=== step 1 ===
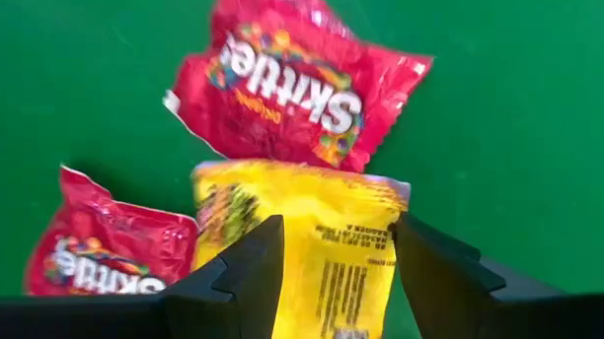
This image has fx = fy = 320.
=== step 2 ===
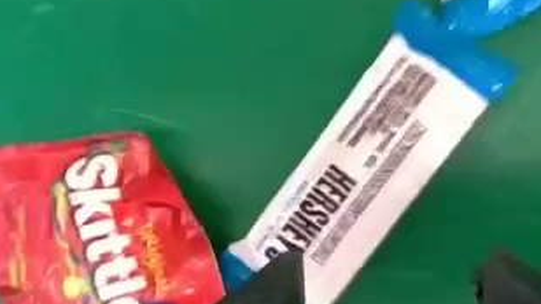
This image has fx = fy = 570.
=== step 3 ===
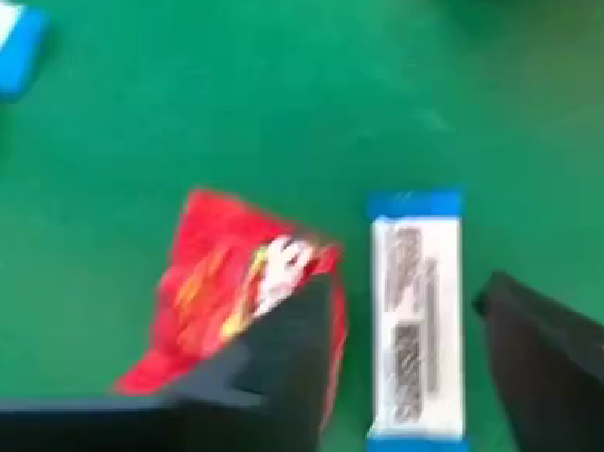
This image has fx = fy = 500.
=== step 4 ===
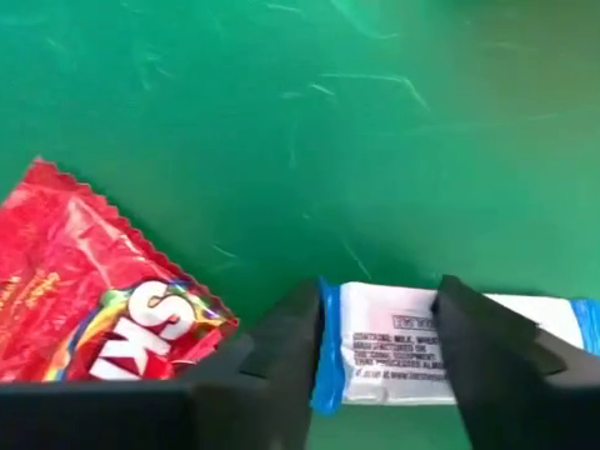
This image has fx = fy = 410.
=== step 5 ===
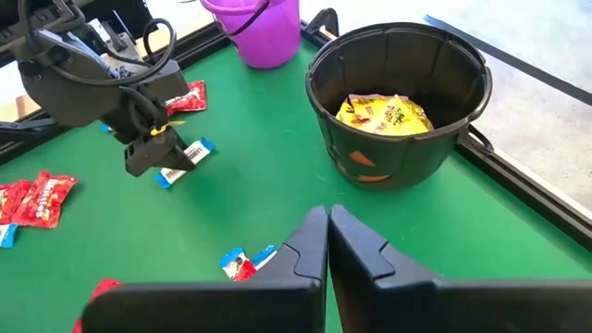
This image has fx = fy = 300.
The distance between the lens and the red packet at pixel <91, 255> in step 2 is fifteen centimetres.
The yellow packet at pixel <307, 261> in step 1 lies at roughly eleven centimetres from the camera.
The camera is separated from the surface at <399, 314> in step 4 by ten centimetres.
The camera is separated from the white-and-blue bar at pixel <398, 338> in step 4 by ten centimetres.
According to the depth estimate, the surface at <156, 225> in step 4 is ten centimetres from the camera.
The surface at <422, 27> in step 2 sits fourteen centimetres from the camera.
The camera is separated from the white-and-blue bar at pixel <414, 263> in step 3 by seventeen centimetres.
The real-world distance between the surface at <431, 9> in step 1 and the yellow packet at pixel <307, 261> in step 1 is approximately ten centimetres.
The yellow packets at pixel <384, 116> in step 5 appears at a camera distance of thirty-four centimetres.
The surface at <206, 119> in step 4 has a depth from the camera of ten centimetres.
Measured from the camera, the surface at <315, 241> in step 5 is eight centimetres away.
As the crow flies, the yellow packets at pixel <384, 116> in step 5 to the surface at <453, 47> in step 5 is ten centimetres.
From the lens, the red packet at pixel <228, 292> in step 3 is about seventeen centimetres away.
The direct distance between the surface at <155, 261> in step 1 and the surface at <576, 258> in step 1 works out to fifteen centimetres.
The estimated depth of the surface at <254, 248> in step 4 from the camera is ten centimetres.
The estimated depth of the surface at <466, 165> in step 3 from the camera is seventeen centimetres.
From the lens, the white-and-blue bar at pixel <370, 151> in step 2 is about fourteen centimetres away.
